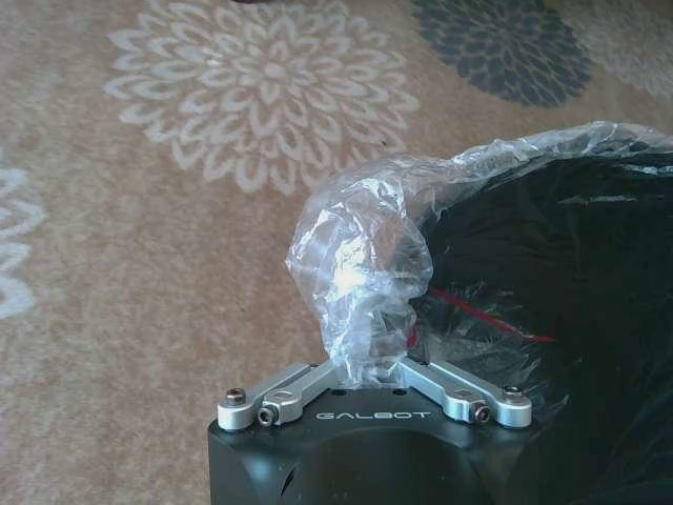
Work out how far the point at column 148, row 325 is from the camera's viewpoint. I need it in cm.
Looking through the camera, the point at column 148, row 325 is about 42.6 centimeters away.
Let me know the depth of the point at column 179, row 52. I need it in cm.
The point at column 179, row 52 lies at roughly 59.3 centimeters from the camera.
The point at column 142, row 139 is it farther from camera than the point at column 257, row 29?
no
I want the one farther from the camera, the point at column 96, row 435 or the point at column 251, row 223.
In this photo, of the point at column 96, row 435 and the point at column 251, row 223, the more distant one is the point at column 251, row 223.
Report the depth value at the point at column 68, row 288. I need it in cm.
The depth at the point at column 68, row 288 is 42.3 centimeters.
